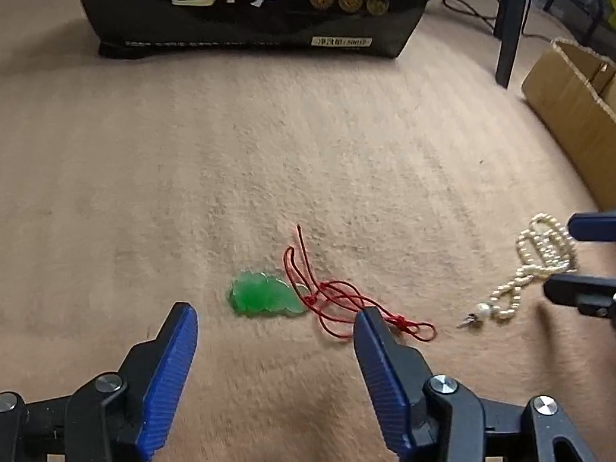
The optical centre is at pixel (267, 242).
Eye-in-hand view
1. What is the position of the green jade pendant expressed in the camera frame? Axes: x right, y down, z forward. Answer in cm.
(-0.2, 3.2, 14.7)
